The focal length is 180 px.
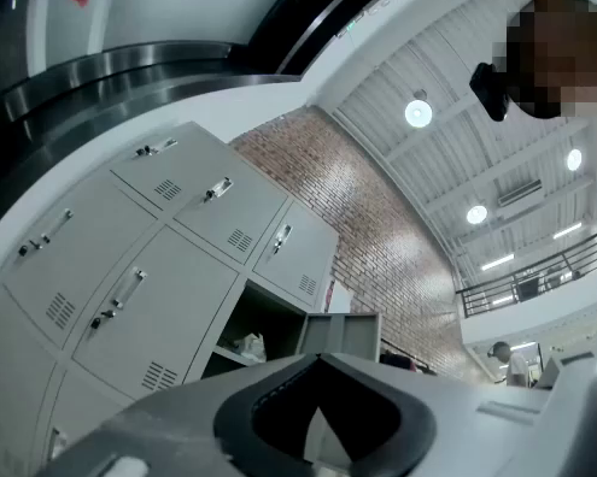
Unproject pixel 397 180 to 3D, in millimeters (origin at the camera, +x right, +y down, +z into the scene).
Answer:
(2232, -1384, 3790)

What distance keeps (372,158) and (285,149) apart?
2657 mm

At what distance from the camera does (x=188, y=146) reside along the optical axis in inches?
24.87

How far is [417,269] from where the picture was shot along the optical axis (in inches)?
95.94

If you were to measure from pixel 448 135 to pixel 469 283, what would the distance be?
4435 mm

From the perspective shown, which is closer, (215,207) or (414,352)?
(215,207)

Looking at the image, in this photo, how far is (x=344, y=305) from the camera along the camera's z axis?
1.24 meters

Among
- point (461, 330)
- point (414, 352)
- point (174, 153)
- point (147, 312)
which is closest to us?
point (147, 312)

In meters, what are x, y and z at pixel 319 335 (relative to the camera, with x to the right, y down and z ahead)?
(0.062, 0.300, 0.512)

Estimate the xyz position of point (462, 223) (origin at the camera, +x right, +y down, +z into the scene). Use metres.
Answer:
(4.264, -0.507, 3.769)

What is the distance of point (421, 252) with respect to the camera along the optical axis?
287.3cm

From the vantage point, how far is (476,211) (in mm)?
3235

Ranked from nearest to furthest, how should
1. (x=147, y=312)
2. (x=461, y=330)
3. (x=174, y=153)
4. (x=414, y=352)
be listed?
(x=147, y=312) < (x=174, y=153) < (x=414, y=352) < (x=461, y=330)

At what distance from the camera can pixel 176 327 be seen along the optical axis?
36.0 centimetres

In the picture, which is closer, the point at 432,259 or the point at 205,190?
the point at 205,190

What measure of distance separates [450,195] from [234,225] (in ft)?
16.19

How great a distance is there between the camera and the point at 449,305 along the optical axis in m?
2.81

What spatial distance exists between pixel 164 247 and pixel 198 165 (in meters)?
0.35

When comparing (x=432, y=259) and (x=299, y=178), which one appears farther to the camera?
(x=432, y=259)

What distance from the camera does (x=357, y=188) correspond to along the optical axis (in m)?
2.34

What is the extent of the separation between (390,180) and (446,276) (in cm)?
258.5

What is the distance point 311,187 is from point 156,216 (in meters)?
1.43

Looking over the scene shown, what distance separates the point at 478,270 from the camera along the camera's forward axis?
409.6 cm
